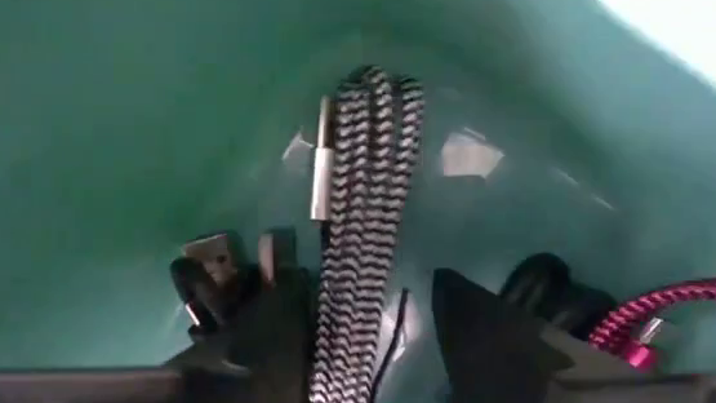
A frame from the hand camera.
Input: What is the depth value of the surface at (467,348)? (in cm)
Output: 7.9 centimeters
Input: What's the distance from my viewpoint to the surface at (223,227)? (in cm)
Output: 12.6 centimeters
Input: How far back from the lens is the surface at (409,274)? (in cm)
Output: 12.3 centimeters
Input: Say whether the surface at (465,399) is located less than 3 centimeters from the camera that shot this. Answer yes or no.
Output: No
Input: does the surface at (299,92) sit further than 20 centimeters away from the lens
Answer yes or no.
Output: No
